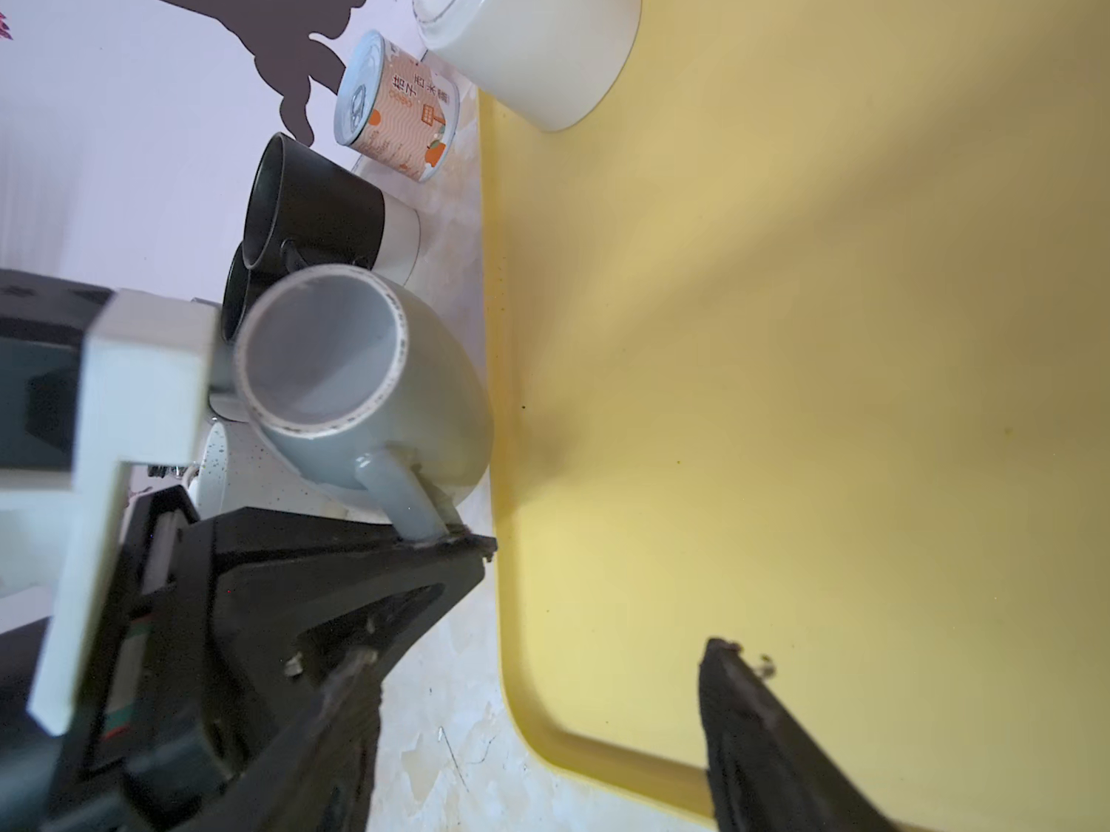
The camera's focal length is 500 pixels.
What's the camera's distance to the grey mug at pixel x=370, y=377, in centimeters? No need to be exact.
15 centimeters
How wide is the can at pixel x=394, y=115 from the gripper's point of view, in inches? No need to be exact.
4 inches
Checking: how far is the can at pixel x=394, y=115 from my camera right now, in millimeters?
338 millimeters
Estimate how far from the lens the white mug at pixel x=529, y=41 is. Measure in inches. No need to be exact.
9 inches
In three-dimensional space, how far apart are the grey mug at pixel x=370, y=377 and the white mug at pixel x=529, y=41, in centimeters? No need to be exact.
16 centimeters
